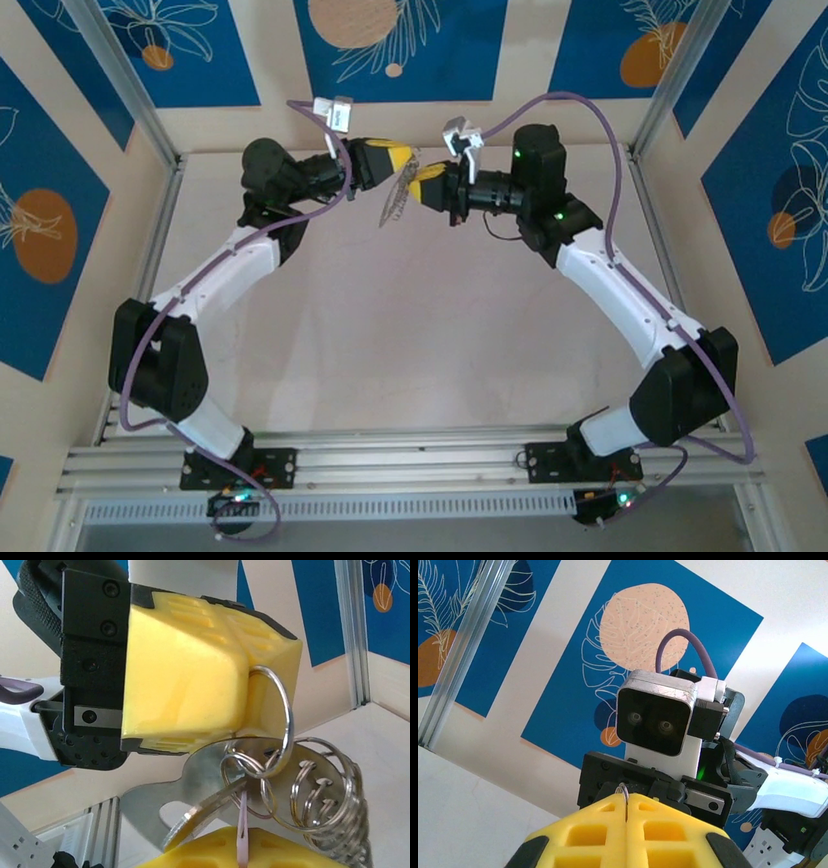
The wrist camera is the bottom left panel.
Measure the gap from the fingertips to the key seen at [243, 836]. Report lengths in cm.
It's 2.4 cm.
